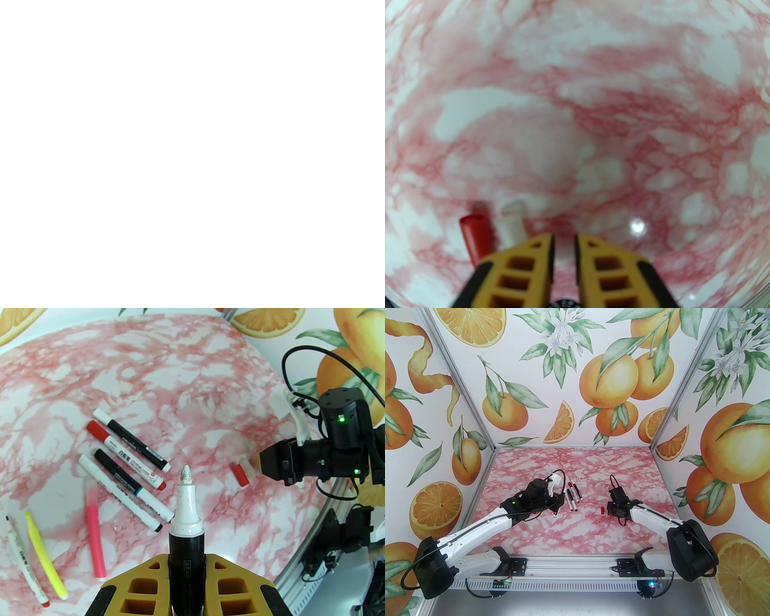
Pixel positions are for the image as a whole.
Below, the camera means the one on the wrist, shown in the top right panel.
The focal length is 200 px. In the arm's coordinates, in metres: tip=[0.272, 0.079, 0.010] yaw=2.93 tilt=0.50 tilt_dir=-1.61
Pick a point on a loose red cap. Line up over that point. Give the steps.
Loose red cap: at (475, 237)
Going straight down, the gripper lands at: (571, 233)
Offset right in the image: about -0.053 m
Offset up in the image: about -0.003 m
Image right, in the arm's axes = (cos(yaw), sin(yaw)) = (cos(2.93), sin(2.93)) = (-0.978, 0.210)
Image up, in the arm's axes = (-sin(yaw), cos(yaw)) = (-0.210, -0.978)
Move = offset right * image right + offset up * image up = -0.053 * (-0.978, 0.210) + (-0.003) * (-0.210, -0.978) = (0.052, -0.008) m
Goal = tip + move = (0.272, 0.079) + (0.052, -0.008) = (0.324, 0.071) m
Distance to move = sqrt(0.052^2 + (-0.008)^2) = 0.053 m
Lined up already (within 0.02 m)? 0.053 >= 0.02, so no
